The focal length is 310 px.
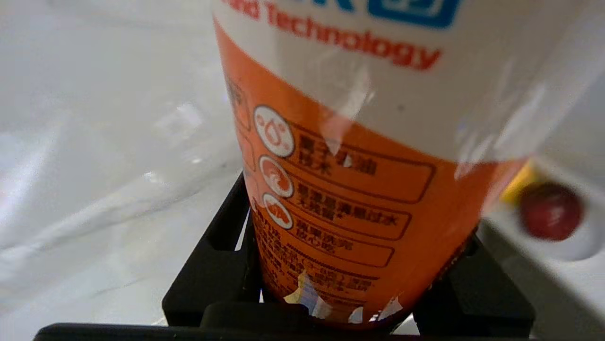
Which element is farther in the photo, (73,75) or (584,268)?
(584,268)

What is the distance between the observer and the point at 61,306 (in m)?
0.474

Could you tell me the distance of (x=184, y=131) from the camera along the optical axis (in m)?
0.387

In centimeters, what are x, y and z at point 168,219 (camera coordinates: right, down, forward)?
(-19.9, 6.7, 45.0)

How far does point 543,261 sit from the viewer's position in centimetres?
47.4

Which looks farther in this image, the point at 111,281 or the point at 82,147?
the point at 111,281

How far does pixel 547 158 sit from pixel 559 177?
0.038m

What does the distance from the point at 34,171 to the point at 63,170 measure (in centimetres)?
2.7

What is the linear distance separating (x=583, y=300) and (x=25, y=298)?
0.804 meters

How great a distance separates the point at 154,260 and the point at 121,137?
219 millimetres

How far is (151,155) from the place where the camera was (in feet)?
1.274

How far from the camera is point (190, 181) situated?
42.6 cm

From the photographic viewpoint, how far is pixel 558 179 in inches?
20.27

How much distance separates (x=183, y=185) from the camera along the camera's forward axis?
1.397 ft

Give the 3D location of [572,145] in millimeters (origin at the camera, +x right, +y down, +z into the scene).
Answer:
(413, -44, 466)

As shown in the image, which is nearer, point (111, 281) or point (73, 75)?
point (73, 75)

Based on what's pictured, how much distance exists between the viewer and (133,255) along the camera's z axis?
0.467 meters

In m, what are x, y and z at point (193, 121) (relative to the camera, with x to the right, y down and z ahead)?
(-0.138, -0.066, 0.385)

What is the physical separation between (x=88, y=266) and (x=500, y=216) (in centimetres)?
67.5

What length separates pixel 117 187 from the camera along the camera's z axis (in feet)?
1.306

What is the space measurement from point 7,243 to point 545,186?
0.797 meters
